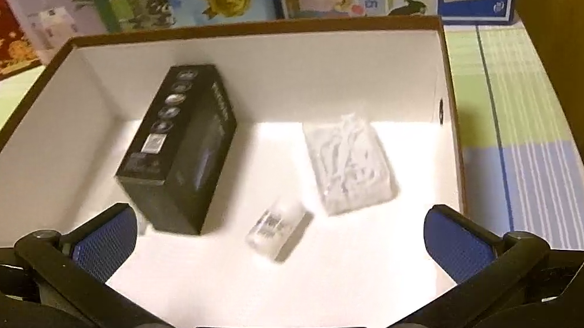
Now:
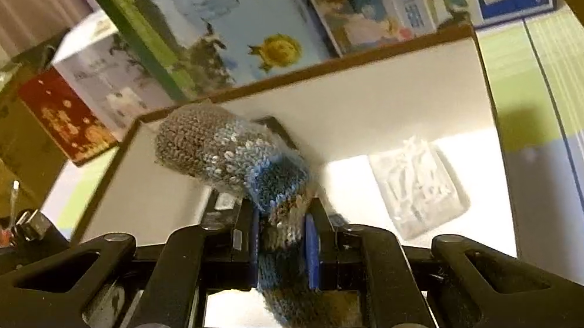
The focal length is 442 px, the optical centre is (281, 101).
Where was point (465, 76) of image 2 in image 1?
[421, 67]
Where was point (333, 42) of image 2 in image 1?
[282, 3]
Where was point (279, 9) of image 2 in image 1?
out of view
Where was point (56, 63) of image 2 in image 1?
out of view
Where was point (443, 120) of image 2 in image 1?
[384, 104]
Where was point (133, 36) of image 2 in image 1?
out of view
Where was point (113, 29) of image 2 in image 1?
out of view
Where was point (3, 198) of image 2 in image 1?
out of view
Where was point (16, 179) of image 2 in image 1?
out of view
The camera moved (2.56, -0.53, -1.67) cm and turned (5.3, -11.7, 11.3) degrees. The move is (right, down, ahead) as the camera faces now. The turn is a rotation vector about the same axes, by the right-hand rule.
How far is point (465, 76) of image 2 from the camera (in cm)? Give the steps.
Same point in image 1: (421, 67)
Lens distortion: too large to triangulate
Depth ≈ 33.3 cm
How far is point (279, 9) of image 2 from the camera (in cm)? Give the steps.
Same point in image 1: out of view, so can't triangulate
Depth ≈ 47.0 cm
